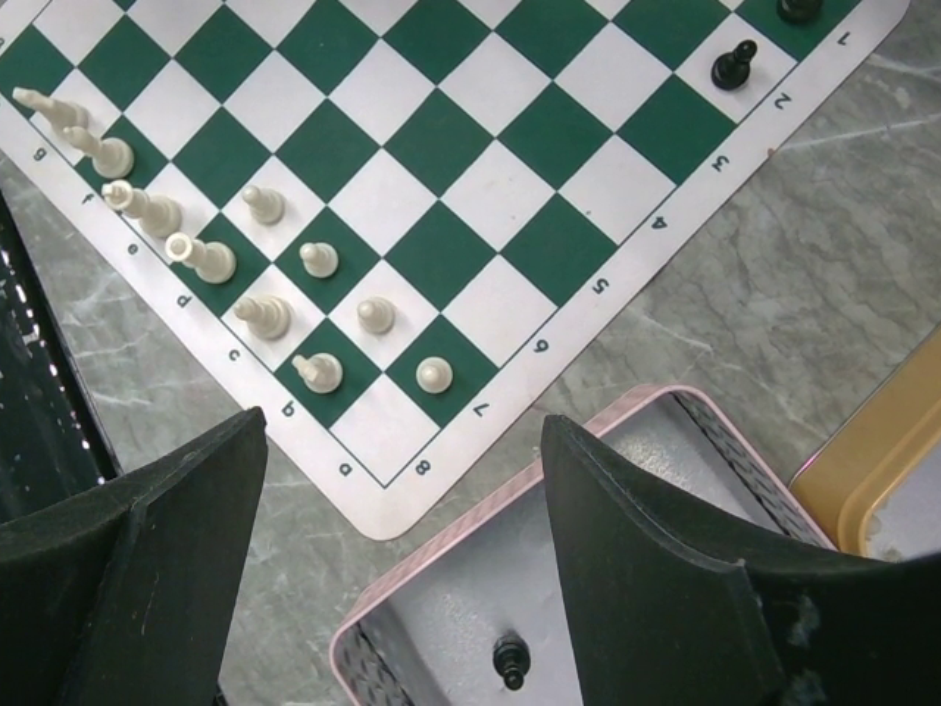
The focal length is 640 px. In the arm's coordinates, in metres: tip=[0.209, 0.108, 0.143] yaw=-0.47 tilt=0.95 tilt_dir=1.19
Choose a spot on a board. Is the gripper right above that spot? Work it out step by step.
Board: at (506, 143)
Where the gripper would land: (454, 415)
Gap right in the picture ≈ 0.024 m
Gap up in the picture ≈ 0.122 m
Picture right, in the arm's axes = (cos(yaw), sin(yaw)) = (cos(-0.47), sin(-0.47)) = (0.892, -0.453)
Picture up, in the arm's axes = (-sin(yaw), cos(yaw)) = (0.453, 0.892)
Move = gap right · picture right + gap up · picture up = 0.024 · (0.892, -0.453) + 0.122 · (0.453, 0.892) = (0.077, 0.098) m
Goal = tip + move = (0.209, 0.108) + (0.077, 0.098) = (0.286, 0.206) m
Length of the move = √(0.077² + 0.098²) = 0.125 m
Lined up (within 0.02 m)? 0.125 ≥ 0.02, so no
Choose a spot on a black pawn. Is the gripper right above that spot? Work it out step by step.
Black pawn: at (731, 69)
Where the gripper would land: (454, 415)
Gap right in the picture ≈ 0.120 m
Gap up in the picture ≈ 0.146 m
Picture right, in the arm's axes = (cos(yaw), sin(yaw)) = (cos(-0.47), sin(-0.47)) = (0.892, -0.453)
Picture up, in the arm's axes = (-sin(yaw), cos(yaw)) = (0.453, 0.892)
Move = gap right · picture right + gap up · picture up = 0.120 · (0.892, -0.453) + 0.146 · (0.453, 0.892) = (0.173, 0.076) m
Goal = tip + move = (0.209, 0.108) + (0.173, 0.076) = (0.382, 0.184) m
Length of the move = √(0.173² + 0.076²) = 0.189 m
Lined up (within 0.02 m)? 0.189 ≥ 0.02, so no
